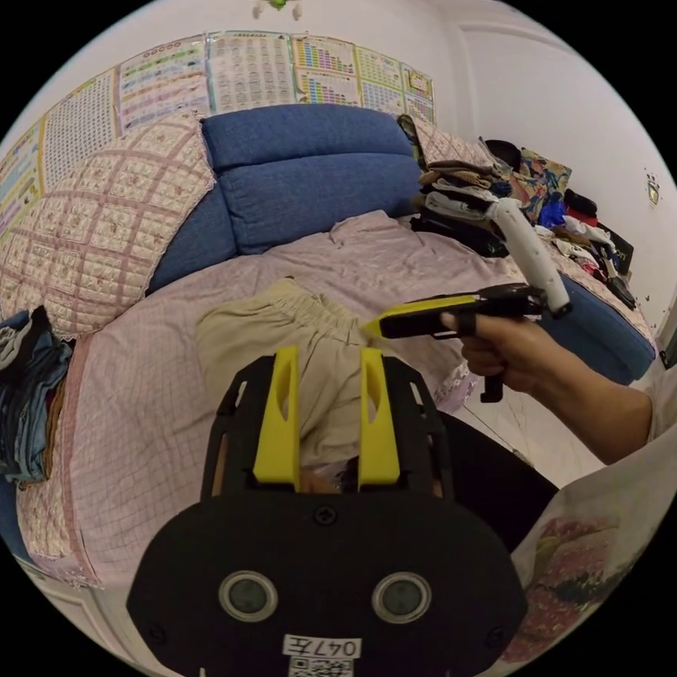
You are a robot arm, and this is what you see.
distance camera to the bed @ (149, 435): 15.2 in
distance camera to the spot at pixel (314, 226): 46.9 in
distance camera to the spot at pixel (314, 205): 44.8 in
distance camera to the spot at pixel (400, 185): 55.3 in
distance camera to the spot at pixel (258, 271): 36.5 in
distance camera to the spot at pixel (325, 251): 41.0 in
